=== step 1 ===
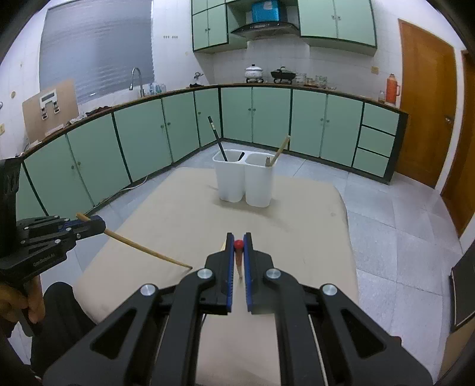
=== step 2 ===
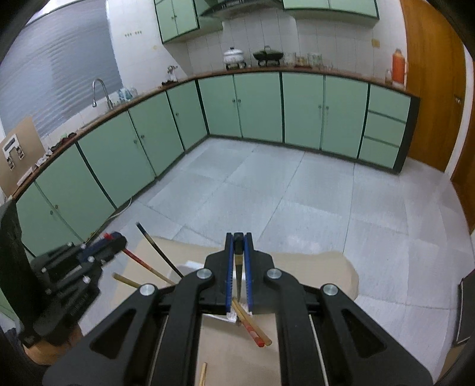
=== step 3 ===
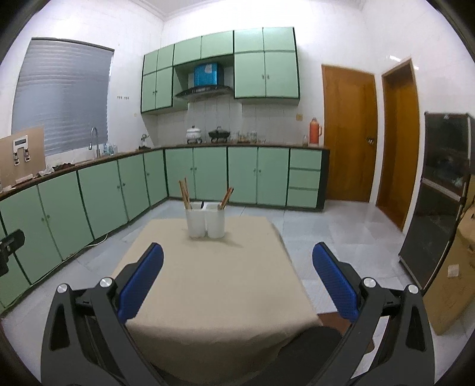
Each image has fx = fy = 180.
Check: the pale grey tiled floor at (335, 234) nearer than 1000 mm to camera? No.
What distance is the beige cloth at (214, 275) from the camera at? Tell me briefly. The camera is 494 mm from the beige cloth at (214, 275).
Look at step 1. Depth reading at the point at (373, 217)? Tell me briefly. About 1108 mm.
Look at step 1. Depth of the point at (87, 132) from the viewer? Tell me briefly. I'd say 998 mm.
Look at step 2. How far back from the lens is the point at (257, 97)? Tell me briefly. Roughly 1525 mm from the viewpoint.
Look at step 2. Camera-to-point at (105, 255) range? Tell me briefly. Around 141 mm.
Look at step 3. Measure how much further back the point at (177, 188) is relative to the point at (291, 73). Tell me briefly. Estimated 775 mm.
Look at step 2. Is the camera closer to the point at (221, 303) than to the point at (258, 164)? Yes.
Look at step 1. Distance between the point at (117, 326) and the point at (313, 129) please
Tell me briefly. Roughly 1966 mm in a straight line.
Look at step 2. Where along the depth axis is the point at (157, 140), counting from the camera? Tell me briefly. Estimated at 1523 mm.
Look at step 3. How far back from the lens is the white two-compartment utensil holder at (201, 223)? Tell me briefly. Close to 689 mm.
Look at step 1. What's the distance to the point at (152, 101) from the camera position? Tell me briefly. 1373 mm from the camera.
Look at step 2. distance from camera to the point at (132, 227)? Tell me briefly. Its depth is about 1246 mm.
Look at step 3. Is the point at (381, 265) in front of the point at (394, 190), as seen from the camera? Yes.
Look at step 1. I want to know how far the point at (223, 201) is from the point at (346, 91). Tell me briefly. Best guess: 2151 mm.
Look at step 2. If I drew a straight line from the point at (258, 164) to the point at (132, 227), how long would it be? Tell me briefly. My estimate is 1189 mm.
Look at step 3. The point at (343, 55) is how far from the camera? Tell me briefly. Roughly 1774 mm from the viewpoint.
